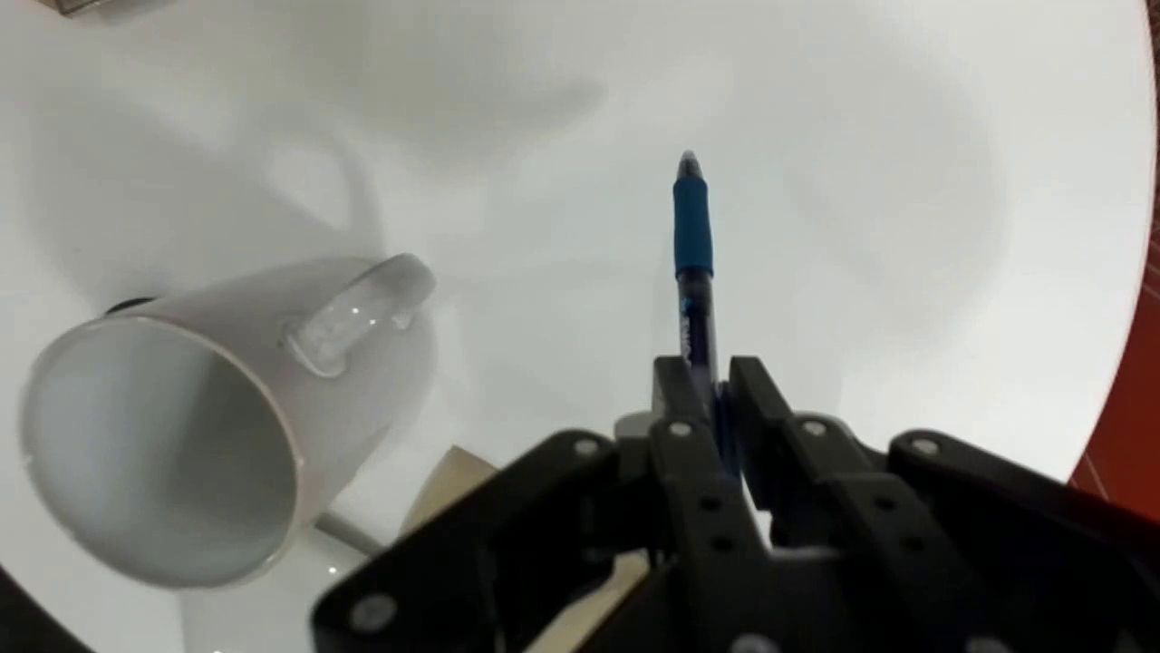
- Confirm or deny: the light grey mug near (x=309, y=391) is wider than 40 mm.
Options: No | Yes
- Yes
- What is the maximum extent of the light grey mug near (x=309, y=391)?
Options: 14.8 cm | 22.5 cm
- 14.8 cm
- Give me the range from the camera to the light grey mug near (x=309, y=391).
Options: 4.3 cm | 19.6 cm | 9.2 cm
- 19.6 cm
